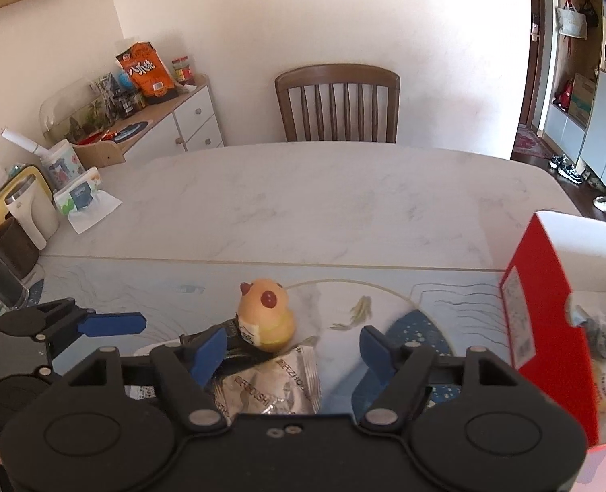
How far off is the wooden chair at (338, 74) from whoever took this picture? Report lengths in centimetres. It's roughly 96.0 cm from the lens.
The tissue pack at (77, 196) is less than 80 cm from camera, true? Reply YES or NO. YES
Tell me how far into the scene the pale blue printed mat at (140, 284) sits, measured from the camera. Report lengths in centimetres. About 35.3 cm.
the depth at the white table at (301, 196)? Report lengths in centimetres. I'd say 43.9 cm.
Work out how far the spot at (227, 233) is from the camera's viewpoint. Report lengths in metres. About 0.400 m from the camera.
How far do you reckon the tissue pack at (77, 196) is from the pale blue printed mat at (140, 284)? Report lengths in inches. Looks like 12.0 in.
